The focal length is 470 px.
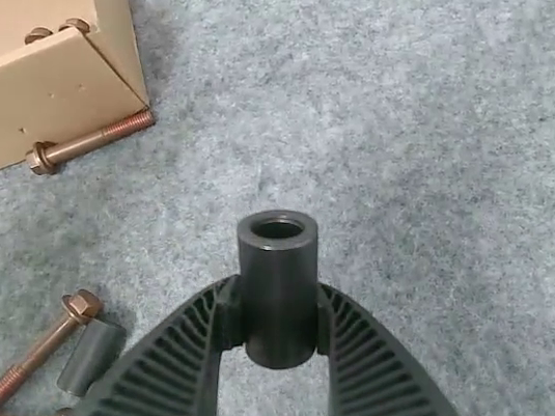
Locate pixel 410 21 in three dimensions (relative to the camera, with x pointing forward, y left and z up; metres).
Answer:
(0.274, -0.078, 0.110)

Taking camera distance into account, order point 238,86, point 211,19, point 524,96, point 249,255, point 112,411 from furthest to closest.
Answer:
point 211,19
point 238,86
point 524,96
point 249,255
point 112,411

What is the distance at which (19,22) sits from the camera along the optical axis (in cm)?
35.0

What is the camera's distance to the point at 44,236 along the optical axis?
275 millimetres

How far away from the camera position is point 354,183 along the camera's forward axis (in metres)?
0.243

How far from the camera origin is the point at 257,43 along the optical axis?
0.963 feet

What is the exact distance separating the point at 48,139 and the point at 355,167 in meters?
0.181

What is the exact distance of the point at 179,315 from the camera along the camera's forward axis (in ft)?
0.359

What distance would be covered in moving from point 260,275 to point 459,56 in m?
0.207

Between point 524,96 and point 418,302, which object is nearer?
point 418,302

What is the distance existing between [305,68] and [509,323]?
0.176 metres

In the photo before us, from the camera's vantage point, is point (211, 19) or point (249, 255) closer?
point (249, 255)

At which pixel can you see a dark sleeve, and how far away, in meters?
(277, 252), 0.106 meters

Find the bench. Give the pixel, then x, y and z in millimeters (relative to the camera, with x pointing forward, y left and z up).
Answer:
[463, 122], at (242, -98, 45)

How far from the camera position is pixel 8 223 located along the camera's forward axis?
0.934 ft

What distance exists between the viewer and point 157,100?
0.968 feet

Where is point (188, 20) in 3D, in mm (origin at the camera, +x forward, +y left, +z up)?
(315, 58, 123)

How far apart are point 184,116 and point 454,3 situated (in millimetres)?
173

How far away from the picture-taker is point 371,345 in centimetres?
9.9
